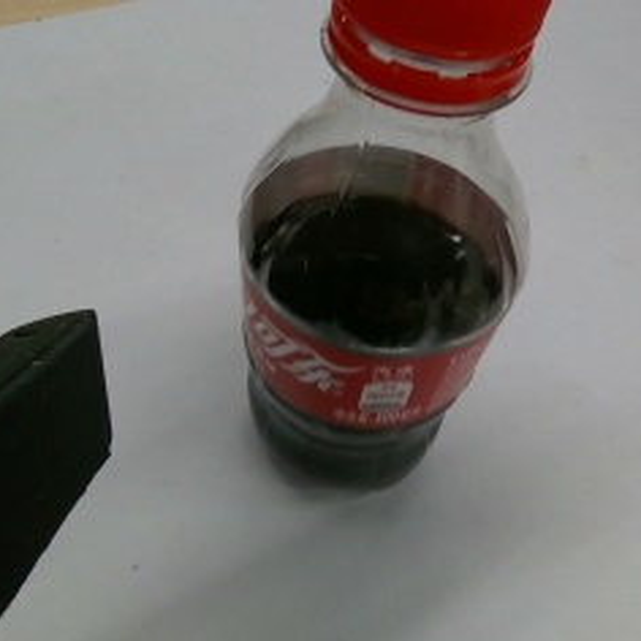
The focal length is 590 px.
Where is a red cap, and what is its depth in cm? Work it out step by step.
Pixel: (438, 52)
Endpoints: (330, 54), (528, 54)
Size in the image = 528 - 330 = 198 px
Actual size: about 3.5 cm
Depth = focal length * actual size / size in the image = 590 * 3.5 / 198 = 10.4 cm
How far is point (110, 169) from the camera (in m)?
0.266
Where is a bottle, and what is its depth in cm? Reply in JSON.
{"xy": [384, 218], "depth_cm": 12.0}
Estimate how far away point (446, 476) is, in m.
0.204
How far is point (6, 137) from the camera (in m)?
0.271
